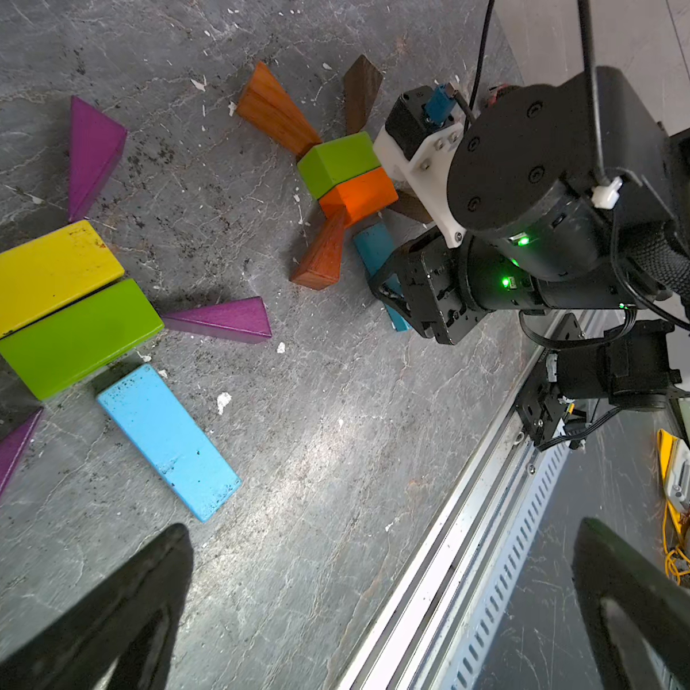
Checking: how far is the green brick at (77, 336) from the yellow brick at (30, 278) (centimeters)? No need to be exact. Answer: I get 3 cm.
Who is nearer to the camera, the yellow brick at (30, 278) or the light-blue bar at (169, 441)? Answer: The yellow brick is nearer.
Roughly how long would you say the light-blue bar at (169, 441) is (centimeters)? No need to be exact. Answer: I'd say 9 cm.
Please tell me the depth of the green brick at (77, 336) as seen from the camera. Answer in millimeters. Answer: The depth is 181 mm.
